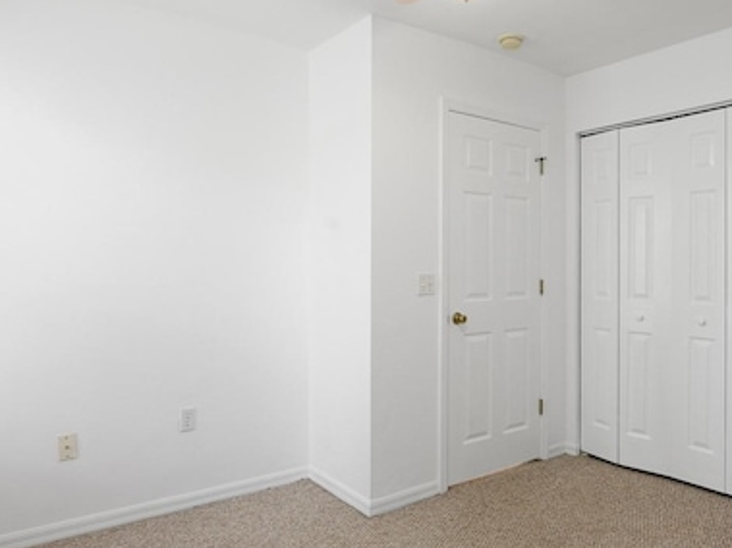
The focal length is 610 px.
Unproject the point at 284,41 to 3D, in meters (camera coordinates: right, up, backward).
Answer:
(-0.43, 1.27, -3.32)

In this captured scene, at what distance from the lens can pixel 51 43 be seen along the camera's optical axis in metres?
2.74

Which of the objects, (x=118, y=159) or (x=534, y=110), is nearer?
(x=118, y=159)

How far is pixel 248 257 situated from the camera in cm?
328

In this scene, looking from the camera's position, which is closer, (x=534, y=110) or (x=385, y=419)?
(x=385, y=419)

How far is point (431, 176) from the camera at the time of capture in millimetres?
3152

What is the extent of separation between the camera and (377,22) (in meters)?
2.95

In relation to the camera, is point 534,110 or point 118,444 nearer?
point 118,444

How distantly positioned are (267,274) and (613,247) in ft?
6.68

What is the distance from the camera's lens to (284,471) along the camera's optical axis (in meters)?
3.40

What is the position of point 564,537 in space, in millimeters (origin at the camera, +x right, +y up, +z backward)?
(881, -1158, -2675)

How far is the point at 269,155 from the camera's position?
3328mm

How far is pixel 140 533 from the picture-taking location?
112 inches

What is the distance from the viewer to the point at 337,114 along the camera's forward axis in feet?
10.5

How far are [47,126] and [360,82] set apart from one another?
1421 mm

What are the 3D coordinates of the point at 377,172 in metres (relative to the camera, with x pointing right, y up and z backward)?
(0.06, 0.50, -2.99)

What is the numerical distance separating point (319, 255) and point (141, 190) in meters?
0.95

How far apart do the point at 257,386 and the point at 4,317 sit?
3.97 feet

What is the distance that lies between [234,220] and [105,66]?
0.92 m

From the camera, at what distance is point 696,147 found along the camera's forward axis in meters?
3.16

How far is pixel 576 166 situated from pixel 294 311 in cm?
196
